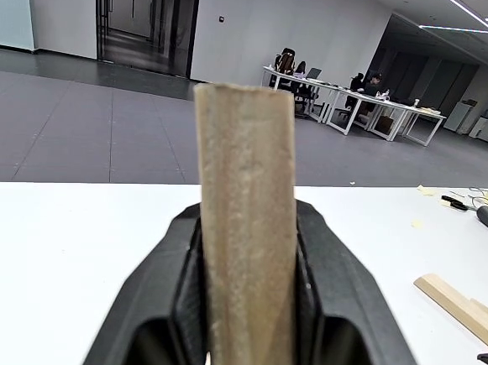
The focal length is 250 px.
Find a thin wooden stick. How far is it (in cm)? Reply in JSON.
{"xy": [245, 123], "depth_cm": 6.1}
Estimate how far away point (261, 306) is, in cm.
6.2
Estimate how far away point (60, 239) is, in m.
0.319
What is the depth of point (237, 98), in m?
0.060
